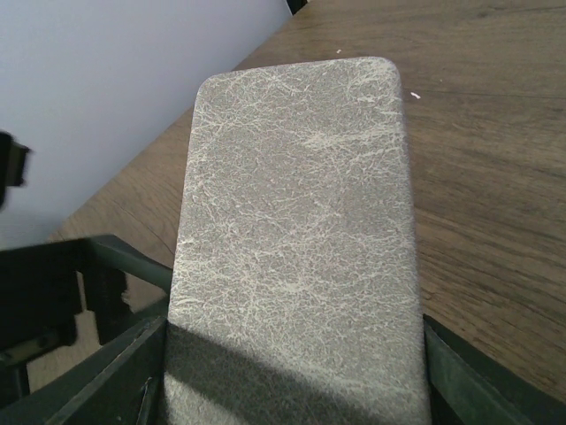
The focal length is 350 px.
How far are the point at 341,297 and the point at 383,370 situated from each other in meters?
0.018

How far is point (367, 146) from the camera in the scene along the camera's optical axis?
0.312 feet

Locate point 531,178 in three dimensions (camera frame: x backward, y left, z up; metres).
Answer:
(-0.239, -0.175, 0.024)

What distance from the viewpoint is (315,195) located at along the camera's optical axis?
0.306 feet

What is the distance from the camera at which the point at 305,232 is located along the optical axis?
0.090 m

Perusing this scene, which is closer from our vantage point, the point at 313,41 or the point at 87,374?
the point at 87,374

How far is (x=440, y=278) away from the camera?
0.224m

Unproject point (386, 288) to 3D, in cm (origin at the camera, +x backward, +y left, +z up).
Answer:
(-8.2, -2.5, -1.8)

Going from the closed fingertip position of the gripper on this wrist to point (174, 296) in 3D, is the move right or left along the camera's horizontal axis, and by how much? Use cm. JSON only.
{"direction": "left", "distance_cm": 3.0}

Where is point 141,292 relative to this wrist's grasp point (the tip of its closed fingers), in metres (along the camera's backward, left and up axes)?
(-0.254, 0.143, -0.047)

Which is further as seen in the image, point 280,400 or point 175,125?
point 175,125

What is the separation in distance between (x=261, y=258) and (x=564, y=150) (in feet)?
0.855

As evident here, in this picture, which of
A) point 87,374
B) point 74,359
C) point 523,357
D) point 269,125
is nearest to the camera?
point 87,374

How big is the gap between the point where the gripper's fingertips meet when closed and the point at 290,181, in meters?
0.043

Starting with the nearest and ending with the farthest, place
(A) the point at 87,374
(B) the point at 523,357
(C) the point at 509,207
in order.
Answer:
1. (A) the point at 87,374
2. (B) the point at 523,357
3. (C) the point at 509,207

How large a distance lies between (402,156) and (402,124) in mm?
10

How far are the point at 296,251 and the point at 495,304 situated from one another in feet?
0.560

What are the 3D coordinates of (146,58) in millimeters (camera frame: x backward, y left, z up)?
(-586, 231, 263)

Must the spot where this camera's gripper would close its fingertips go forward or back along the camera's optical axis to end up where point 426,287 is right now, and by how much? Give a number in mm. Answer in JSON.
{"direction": "forward", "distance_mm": 129}

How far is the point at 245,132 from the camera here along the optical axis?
10.4cm

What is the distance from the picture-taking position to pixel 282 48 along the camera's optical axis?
1.934 ft

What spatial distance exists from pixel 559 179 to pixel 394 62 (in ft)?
0.790

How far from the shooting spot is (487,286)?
209 millimetres

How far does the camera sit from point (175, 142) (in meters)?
0.538

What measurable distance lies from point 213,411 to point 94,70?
23.85 inches

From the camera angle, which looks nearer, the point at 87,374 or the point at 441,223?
the point at 87,374

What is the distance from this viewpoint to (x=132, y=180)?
522 mm
